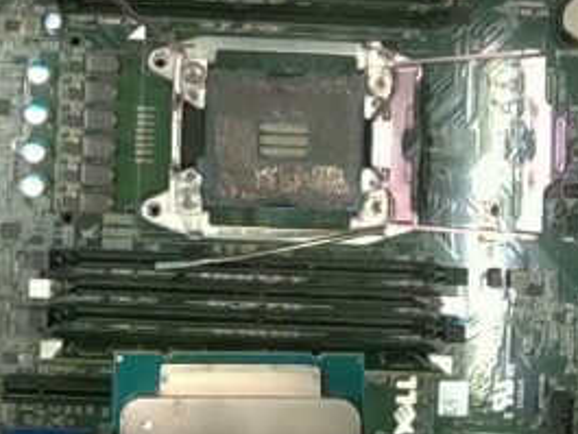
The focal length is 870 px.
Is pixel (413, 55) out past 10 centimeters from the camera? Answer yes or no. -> yes
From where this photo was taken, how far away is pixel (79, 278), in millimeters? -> That's 316 millimeters.
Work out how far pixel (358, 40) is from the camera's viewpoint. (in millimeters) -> 328 millimeters, roughly.
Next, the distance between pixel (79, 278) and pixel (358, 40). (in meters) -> About 0.138 meters.
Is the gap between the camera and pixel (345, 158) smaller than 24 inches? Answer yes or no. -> yes
